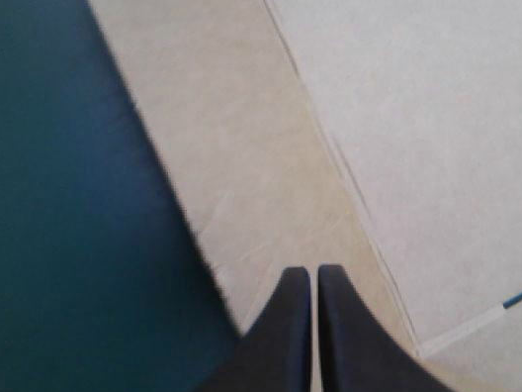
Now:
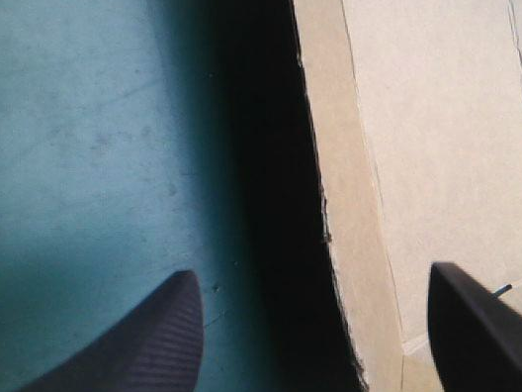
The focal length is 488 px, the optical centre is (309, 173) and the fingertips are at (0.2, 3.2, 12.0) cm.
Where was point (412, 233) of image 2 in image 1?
[412, 226]
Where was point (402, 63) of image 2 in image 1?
[364, 45]
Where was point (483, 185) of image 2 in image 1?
[518, 151]
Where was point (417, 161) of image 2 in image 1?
[406, 146]
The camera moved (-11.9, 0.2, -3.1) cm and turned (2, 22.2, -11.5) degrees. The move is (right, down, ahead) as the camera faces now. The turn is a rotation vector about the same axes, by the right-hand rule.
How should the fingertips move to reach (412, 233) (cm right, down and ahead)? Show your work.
Match in image 1: (412, 226)
Lens distortion: small
Without the rotation = (412, 226) rotated by (-2, -22.2, 11.5) degrees = (207, 244)
Parallax in x = 207 - 412 = -205 px
Pixels from centre = 207 - 309 = -102 px
Depth = (focal length · move right - pixels from centre · move ahead) / parallax = (488 · (-11.9) - (-102) · (-3.1)) / (-205) = (-5807.2 - 316.2) / (-205) = -6123.4 / (-205) = 29.9 cm
Right of the camera = (x - centre x) · depth / focal length = (412 - 309) · 29.9 / 488 = 6.3 cm
Down from the camera = (y - centre y) · depth / focal length = (233 - 173) · 29.9 / 488 = 3.7 cm
From the fingertips = (right, down, depth) - fingertips = (6.3, 3.7, 29.9) - (0.2, 3.2, 12.0) = (6.1, 0.5, 17.9) cm
If I closed now, would that point be between the fingertips? no
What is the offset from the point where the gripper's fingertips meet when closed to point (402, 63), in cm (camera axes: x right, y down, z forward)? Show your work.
Match in image 1: (364, 45)
Lens distortion: small
Without the rotation = (364, 45) rotated by (-2, -22.2, 11.5) degrees = (197, 55)
Parallax in x = 197 - 402 = -205 px
Pixels from centre = 197 - 309 = -112 px
Depth = (focal length · move right - pixels from centre · move ahead) / parallax = (488 · (-11.9) - (-112) · (-3.1)) / (-205) = (-5807.2 - 347.2) / (-205) = -6154.4 / (-205) = 30.0 cm
Right of the camera = (x - centre x) · depth / focal length = (402 - 309) · 30.0 / 488 = 5.7 cm
Down from the camera = (y - centre y) · depth / focal length = (63 - 173) · 30.0 / 488 = -6.8 cm
From the fingertips = (right, down, depth) - fingertips = (5.7, -6.8, 30.0) - (0.2, 3.2, 12.0) = (5.5, -10.0, 18.0) cm
If I closed now, would that point be between the fingertips? no
